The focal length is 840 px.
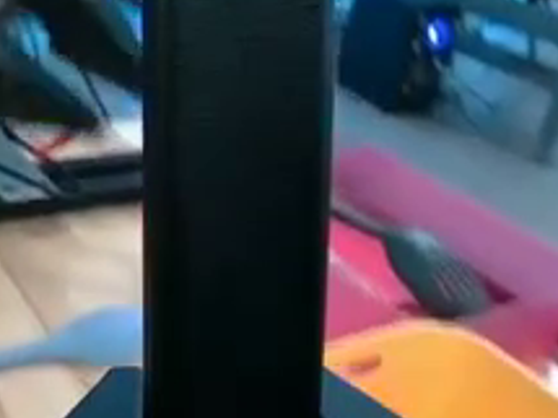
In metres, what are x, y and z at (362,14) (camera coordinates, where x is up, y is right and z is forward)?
(0.845, 0.341, 3.861)

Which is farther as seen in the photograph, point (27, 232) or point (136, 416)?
point (27, 232)

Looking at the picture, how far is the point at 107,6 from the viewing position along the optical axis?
0.330m

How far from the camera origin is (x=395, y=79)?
372.8cm

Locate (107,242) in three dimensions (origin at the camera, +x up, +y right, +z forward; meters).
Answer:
(-0.028, -0.142, 0.681)

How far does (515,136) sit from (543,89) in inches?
14.78

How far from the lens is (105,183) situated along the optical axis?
0.742 m

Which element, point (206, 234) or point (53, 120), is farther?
point (53, 120)

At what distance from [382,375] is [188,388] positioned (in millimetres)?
425

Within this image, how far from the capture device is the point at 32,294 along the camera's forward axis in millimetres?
594

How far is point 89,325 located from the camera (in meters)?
0.559

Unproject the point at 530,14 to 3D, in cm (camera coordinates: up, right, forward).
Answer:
(77.7, 99.0, 365.8)

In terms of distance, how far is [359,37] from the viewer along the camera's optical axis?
3.882 metres

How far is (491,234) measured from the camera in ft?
2.276

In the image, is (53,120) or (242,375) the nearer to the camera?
(242,375)

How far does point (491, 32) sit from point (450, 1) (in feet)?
1.165

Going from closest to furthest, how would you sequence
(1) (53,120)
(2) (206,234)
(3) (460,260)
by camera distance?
(2) (206,234) → (1) (53,120) → (3) (460,260)

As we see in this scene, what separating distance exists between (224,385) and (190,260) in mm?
13

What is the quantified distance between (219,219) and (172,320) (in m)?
0.011

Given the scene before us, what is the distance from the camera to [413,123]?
368.2 centimetres

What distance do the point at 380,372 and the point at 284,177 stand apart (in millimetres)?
426

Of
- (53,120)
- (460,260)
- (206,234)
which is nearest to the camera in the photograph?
(206,234)

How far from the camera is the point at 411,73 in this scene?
373.5 centimetres
